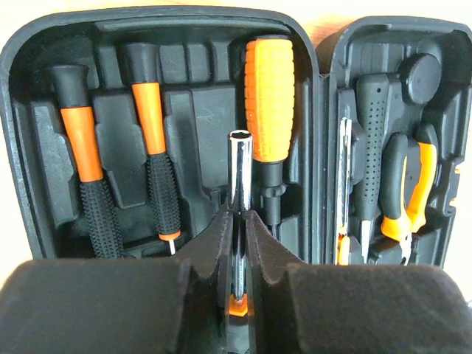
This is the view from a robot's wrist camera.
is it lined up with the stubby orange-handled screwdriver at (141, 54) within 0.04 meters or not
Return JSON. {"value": false}
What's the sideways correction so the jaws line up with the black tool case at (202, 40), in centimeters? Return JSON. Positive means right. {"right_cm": -2.0}
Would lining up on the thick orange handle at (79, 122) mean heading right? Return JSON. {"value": false}
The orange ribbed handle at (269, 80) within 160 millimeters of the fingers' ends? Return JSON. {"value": true}
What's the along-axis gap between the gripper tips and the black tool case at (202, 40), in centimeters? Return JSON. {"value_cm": 6.4}
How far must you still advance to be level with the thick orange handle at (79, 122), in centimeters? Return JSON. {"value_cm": 1.1}
